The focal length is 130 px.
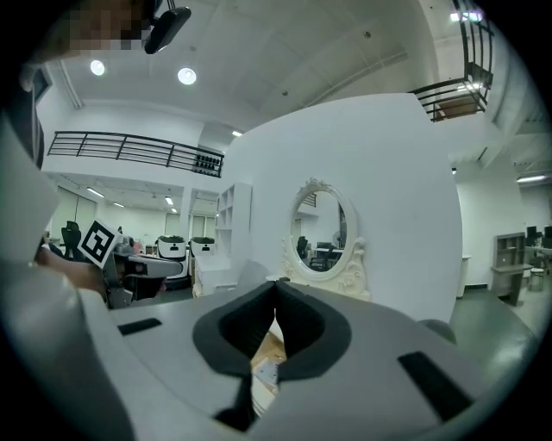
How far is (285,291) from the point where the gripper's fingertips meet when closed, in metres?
0.020

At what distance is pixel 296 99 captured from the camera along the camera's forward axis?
3.658 meters

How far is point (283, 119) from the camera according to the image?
1.375m

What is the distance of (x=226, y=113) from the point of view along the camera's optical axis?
3639mm

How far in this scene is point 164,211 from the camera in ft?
19.378

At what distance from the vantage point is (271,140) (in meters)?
1.505

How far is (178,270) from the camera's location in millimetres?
207

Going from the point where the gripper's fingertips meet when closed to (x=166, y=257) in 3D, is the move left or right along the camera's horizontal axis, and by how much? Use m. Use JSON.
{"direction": "left", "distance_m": 2.072}

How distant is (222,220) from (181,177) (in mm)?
2144

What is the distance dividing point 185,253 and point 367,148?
10.653 ft

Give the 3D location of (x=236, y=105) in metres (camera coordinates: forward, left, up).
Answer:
(3.714, 1.387, 4.106)

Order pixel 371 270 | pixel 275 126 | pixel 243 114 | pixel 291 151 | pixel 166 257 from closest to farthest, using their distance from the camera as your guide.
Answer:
pixel 371 270, pixel 291 151, pixel 275 126, pixel 166 257, pixel 243 114

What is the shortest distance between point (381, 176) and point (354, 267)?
527 mm

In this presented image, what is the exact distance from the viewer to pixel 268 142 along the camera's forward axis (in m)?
1.549

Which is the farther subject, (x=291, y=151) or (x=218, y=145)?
(x=218, y=145)

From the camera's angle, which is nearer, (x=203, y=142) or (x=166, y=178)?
(x=166, y=178)

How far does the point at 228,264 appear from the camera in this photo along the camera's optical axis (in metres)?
1.642

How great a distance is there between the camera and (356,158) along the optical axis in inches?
27.15

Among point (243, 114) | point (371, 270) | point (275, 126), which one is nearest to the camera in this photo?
point (371, 270)

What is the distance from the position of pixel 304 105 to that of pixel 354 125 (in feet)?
16.020

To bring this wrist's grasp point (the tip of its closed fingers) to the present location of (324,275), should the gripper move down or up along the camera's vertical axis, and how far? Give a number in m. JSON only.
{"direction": "down", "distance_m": 0.306}

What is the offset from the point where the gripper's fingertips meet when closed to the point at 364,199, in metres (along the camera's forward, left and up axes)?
(0.539, -0.510, 0.163)

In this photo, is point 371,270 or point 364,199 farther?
point 364,199

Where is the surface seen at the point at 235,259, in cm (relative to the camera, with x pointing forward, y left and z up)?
(154.9, 50.2, -51.4)

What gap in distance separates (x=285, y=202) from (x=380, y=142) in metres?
0.850

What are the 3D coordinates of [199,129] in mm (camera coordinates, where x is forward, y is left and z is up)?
(3514, 2545, 3017)

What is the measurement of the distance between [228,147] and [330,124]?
3250 millimetres
